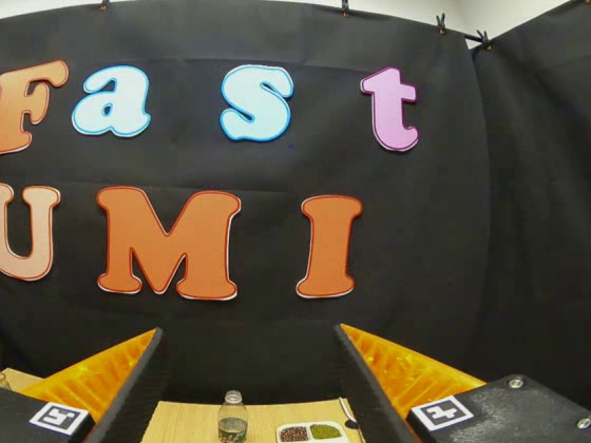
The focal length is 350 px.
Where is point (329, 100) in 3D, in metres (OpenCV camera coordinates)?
(0.087, -0.316, 0.741)

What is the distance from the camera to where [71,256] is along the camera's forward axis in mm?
631

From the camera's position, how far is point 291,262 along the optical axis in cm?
72.5

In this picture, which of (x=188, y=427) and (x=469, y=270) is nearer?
(x=188, y=427)

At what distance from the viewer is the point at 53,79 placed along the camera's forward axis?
0.596 metres

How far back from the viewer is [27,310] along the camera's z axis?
0.612 metres

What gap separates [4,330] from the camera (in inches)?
23.63

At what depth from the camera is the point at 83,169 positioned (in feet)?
2.063

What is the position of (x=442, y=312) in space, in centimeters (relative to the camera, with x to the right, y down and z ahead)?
(40.5, 28.8, 83.2)

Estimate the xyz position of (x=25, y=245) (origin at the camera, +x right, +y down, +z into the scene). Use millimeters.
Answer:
(-626, 86, 609)

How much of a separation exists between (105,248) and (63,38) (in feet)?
2.113

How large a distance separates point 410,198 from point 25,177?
3.050 feet

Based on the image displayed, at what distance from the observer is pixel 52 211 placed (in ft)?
2.022

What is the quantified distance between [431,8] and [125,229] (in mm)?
1581

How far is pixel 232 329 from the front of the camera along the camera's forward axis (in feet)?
2.309

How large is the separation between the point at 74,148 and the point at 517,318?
1218 millimetres

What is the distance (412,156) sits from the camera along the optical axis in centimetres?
79.5

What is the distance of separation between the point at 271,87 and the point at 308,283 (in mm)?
505

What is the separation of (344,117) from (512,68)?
639 millimetres
